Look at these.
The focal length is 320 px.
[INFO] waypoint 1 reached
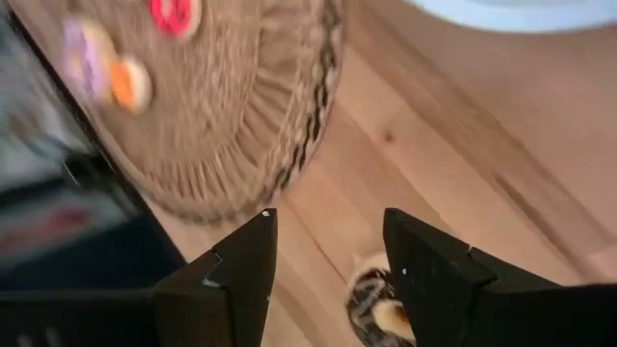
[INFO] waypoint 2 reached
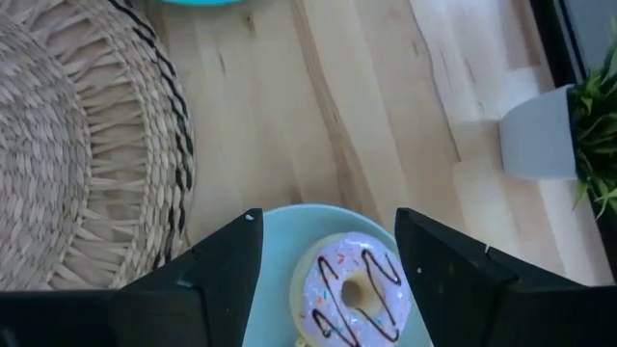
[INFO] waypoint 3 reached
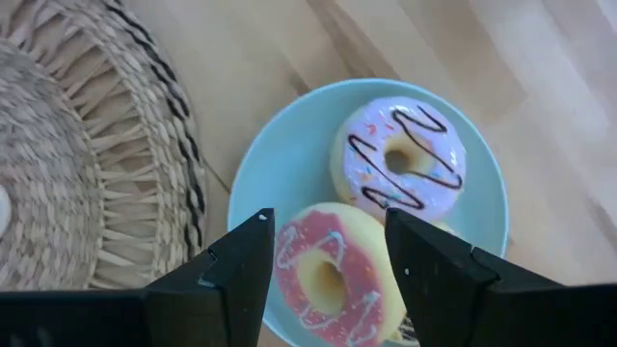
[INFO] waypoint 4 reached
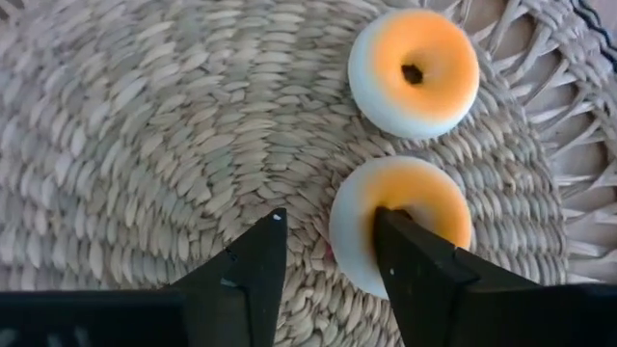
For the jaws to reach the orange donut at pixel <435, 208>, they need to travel 0.033 meters to the right, 0.007 meters up and 0.001 meters back.
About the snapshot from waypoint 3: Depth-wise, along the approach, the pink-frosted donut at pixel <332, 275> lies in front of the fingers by 0.047 meters.
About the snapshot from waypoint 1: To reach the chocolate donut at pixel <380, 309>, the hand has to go right.
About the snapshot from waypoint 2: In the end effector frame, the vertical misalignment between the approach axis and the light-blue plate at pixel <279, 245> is 0.072 meters down.
